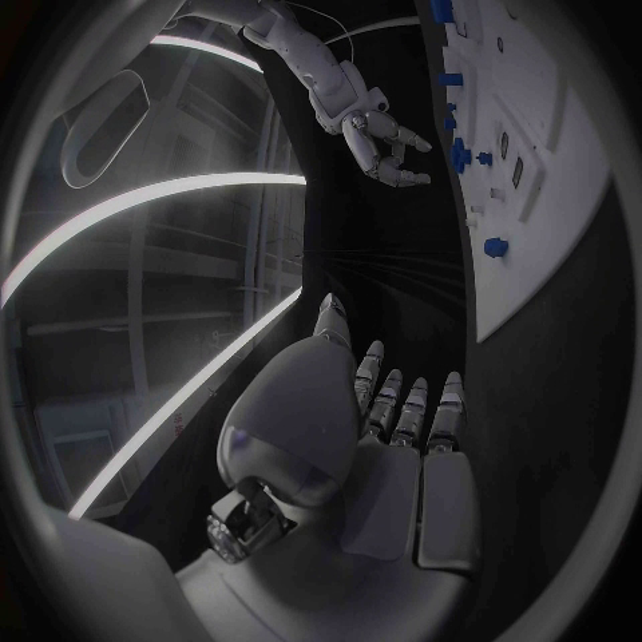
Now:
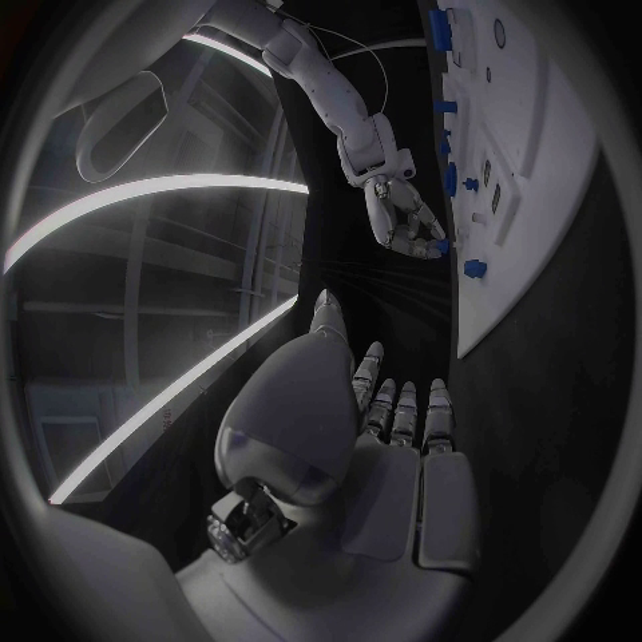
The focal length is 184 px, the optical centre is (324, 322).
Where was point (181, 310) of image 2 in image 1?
[185, 315]
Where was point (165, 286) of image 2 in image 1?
[167, 293]
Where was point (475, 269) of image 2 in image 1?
[496, 248]
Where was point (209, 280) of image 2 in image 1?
[211, 281]
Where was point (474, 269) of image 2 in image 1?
[495, 248]
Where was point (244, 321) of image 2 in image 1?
[248, 319]
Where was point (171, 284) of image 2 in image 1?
[174, 289]
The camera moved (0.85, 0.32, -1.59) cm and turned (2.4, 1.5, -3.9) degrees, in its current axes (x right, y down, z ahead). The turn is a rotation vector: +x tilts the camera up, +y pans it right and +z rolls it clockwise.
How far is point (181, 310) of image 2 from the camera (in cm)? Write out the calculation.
Same point in image 1: (185, 315)
Lens distortion: too large to triangulate
Depth ≈ 164.4 cm
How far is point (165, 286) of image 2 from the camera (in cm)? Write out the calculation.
Same point in image 1: (167, 293)
Lens distortion: too large to triangulate
Depth ≈ 148.7 cm
